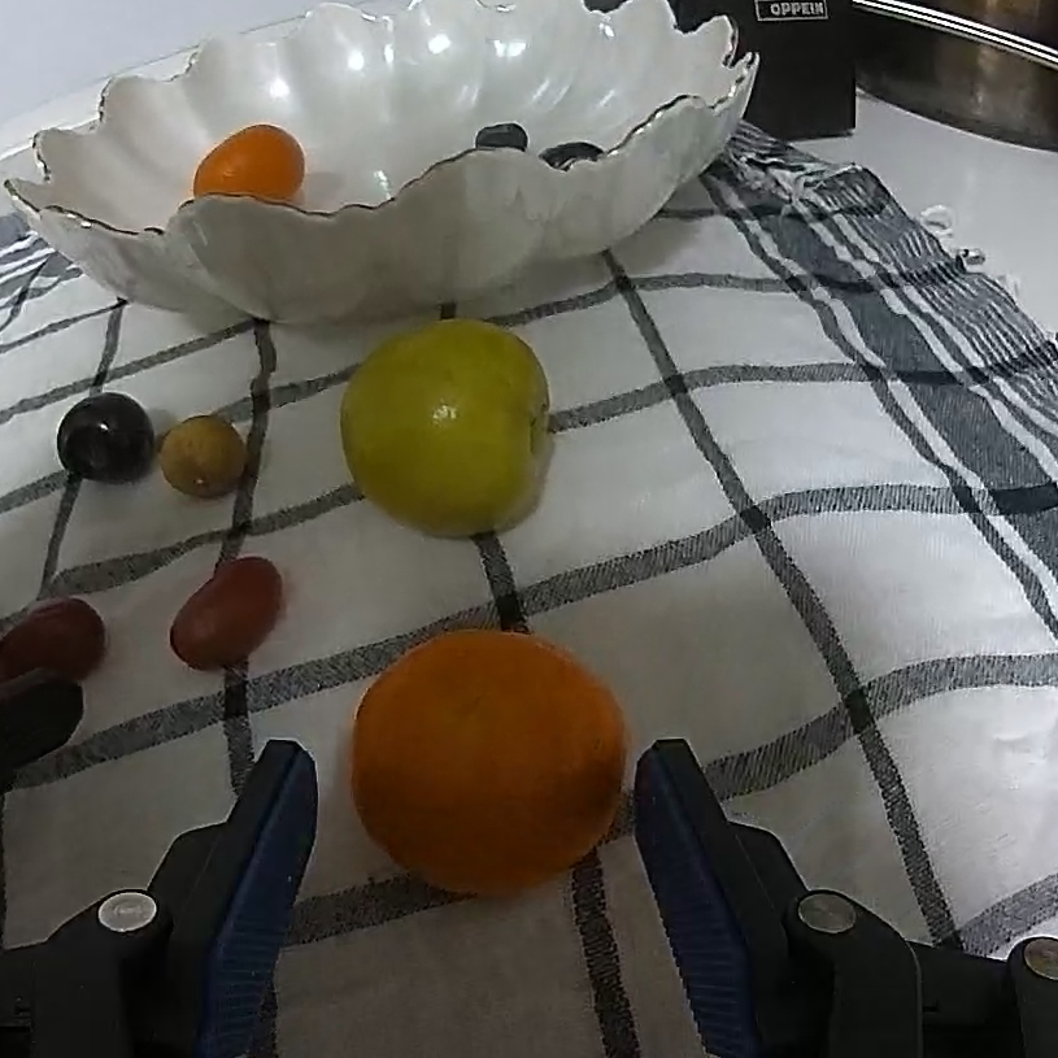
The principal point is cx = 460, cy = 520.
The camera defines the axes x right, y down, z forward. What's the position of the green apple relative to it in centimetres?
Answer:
[-0.6, -2.4, 16.0]
